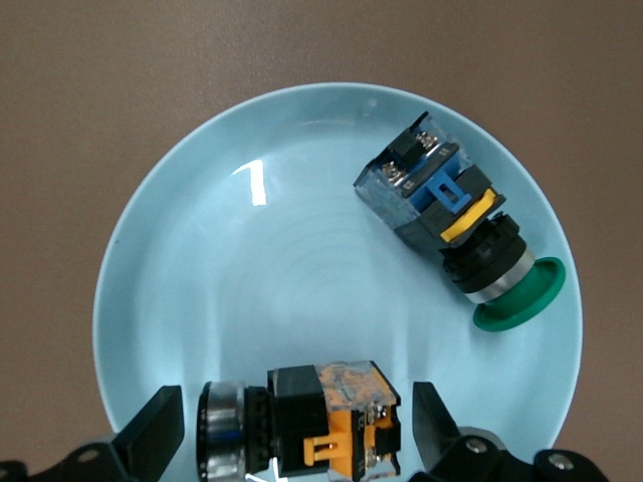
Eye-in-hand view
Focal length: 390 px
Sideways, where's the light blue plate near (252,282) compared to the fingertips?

19mm left

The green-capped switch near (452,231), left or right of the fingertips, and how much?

53mm right

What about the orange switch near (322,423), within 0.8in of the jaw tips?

No

